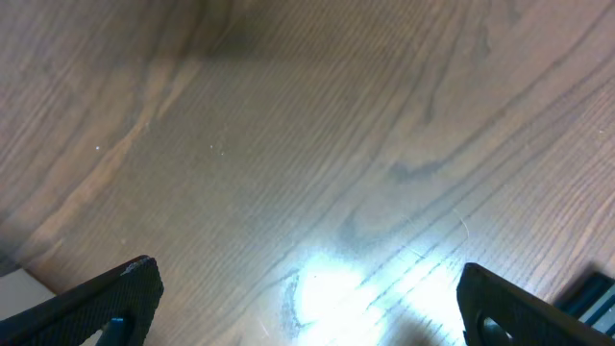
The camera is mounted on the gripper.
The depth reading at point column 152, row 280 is 9 centimeters.
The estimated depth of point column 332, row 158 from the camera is 27 centimeters.
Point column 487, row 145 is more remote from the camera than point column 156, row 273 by 17 centimeters.
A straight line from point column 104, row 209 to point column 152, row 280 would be 22 centimeters long.
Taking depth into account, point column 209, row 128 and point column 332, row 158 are 11 centimeters apart.
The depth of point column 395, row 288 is 29 centimeters.
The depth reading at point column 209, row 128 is 27 centimeters.
